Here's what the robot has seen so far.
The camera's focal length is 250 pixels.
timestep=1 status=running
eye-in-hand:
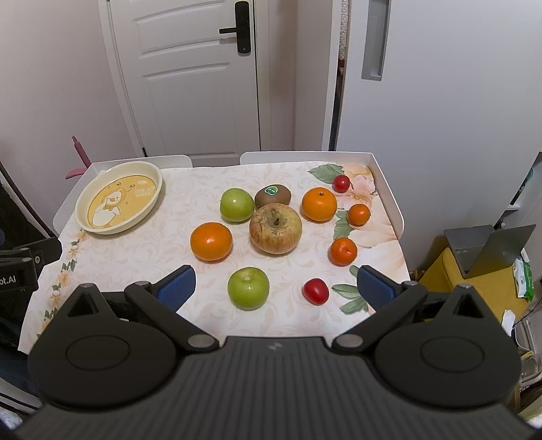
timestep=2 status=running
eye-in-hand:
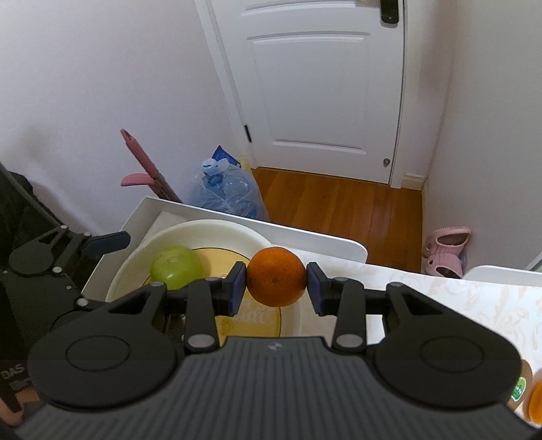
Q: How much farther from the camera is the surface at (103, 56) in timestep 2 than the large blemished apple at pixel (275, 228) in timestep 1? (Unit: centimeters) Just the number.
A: 19.0
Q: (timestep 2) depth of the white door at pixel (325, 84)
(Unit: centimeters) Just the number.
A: 95.2
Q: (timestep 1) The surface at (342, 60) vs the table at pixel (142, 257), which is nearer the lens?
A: table at pixel (142, 257)
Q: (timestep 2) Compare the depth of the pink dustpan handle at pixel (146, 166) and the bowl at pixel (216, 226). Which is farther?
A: pink dustpan handle
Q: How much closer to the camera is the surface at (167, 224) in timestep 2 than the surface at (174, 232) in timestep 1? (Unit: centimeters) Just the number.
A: 10.3
